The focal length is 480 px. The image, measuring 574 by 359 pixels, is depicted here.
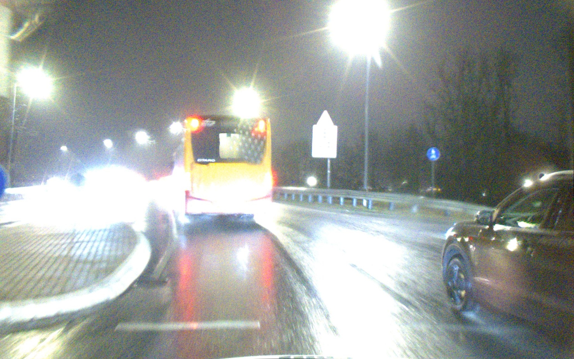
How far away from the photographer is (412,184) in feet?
230

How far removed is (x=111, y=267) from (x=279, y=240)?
15.9 ft

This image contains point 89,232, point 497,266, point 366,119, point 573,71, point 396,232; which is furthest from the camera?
point 573,71

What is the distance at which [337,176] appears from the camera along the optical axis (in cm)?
2578

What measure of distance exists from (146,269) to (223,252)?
5.51m

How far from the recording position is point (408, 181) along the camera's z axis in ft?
230

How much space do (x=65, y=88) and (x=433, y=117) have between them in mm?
20715

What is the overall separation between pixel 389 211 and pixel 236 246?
6.34 meters

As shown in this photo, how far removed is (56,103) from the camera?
5935 millimetres

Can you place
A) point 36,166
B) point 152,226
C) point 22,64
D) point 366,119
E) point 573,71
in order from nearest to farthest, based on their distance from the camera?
1. point 22,64
2. point 36,166
3. point 152,226
4. point 366,119
5. point 573,71

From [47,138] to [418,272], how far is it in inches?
220

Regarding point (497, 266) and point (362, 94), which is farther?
point (362, 94)

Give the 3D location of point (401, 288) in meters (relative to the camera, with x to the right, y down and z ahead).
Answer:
(1.51, 1.47, 6.64)

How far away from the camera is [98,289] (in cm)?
590

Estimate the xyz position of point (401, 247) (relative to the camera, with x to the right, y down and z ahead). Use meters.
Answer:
(2.32, 1.42, 10.14)

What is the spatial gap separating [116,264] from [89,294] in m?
1.63

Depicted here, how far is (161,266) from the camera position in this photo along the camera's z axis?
8089 millimetres

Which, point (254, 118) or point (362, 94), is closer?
point (254, 118)

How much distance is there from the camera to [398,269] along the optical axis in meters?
7.89

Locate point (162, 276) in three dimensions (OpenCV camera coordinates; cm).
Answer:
(-198, 145, 740)

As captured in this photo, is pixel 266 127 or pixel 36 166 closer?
pixel 36 166

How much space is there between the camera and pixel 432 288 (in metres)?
6.57

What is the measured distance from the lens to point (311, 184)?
25838mm
